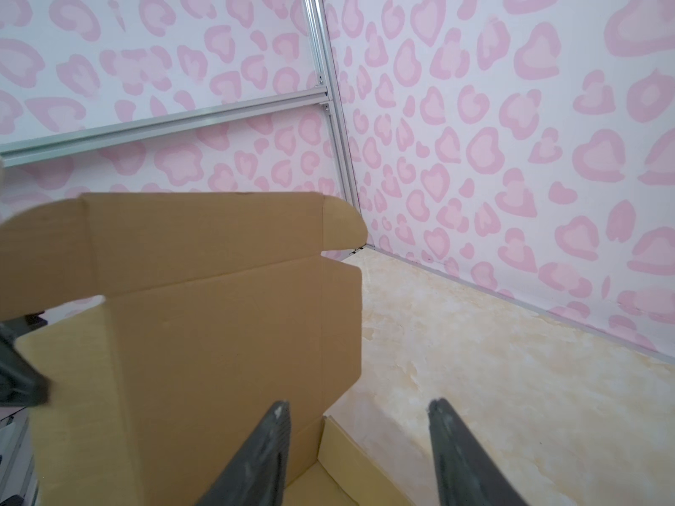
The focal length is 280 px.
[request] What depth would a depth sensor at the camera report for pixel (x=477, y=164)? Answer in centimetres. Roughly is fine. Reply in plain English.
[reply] Roughly 49 cm from the viewpoint.
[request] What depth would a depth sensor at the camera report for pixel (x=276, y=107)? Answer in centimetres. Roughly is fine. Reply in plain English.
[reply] Roughly 65 cm from the viewpoint.
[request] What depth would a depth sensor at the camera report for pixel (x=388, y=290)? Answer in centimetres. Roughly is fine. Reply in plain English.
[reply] Roughly 62 cm from the viewpoint.
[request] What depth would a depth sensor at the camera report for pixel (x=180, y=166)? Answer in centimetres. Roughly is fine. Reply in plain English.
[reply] Roughly 62 cm from the viewpoint.
